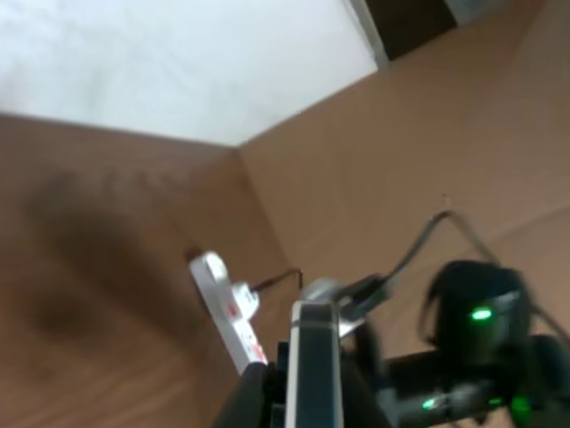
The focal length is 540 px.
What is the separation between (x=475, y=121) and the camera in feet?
3.401

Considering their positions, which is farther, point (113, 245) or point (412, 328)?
point (412, 328)

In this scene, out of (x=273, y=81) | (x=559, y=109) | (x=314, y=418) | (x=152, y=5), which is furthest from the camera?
(x=559, y=109)

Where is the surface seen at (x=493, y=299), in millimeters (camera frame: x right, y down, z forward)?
(146, 60, 371)

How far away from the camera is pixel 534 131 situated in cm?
100.3

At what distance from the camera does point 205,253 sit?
2.774ft

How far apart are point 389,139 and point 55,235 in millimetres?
723

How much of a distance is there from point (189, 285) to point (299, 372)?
2.271 feet

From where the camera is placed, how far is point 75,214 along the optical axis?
0.595 m

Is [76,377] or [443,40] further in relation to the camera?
[443,40]

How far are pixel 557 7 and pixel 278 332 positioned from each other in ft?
2.595

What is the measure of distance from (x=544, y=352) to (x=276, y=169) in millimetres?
828

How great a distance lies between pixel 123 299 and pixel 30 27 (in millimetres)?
303

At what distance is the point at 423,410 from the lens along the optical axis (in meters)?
0.391

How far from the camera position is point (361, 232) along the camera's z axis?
3.704ft

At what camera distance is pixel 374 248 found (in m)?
1.123

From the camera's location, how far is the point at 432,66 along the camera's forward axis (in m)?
1.052

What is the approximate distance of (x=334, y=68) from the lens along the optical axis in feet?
3.075

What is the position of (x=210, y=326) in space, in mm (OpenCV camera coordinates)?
(-102, 156, 756)

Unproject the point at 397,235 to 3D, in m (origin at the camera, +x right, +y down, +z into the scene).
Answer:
(0.234, 0.044, 1.106)

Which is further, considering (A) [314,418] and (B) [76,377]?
(B) [76,377]

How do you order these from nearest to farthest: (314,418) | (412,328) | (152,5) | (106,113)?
(314,418) < (152,5) < (106,113) < (412,328)

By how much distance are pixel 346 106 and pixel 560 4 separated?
446 mm
